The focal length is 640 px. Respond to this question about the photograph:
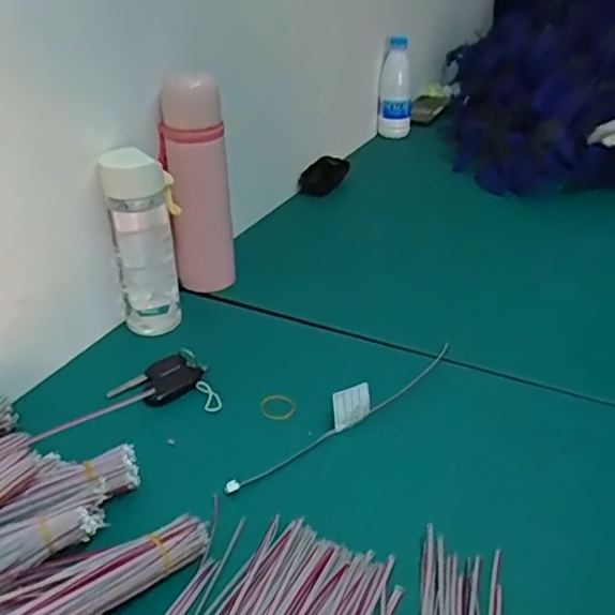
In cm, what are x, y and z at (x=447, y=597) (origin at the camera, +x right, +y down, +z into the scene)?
(9.2, 19.1, 42.4)

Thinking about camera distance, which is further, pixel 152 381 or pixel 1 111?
pixel 152 381

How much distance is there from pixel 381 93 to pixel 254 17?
0.319 metres

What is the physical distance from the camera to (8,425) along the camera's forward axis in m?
0.552

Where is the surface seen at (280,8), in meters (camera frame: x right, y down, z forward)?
(-0.052, -0.571, 1.228)

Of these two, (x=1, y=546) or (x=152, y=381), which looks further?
(x=152, y=381)

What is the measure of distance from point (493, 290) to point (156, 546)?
0.982 meters

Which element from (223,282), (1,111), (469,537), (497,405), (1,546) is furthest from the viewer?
(223,282)

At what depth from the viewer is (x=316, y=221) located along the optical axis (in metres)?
1.028

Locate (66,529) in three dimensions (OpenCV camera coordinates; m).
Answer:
(-0.158, 0.146, 0.422)

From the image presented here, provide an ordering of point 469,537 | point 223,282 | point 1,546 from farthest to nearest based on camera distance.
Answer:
point 223,282 > point 469,537 > point 1,546

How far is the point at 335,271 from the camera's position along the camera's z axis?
3.527ft

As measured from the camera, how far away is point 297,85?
125.1 cm

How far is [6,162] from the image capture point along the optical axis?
0.572m

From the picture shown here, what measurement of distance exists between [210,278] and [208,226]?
0.209 ft

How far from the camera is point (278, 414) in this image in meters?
0.579

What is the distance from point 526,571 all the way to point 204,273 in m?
0.478

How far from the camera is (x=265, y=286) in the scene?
117.2cm

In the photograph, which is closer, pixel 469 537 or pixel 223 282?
pixel 469 537

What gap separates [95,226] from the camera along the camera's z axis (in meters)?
0.627

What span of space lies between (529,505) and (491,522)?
0.045 metres

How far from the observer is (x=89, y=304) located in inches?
25.33

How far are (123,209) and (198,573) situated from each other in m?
0.353
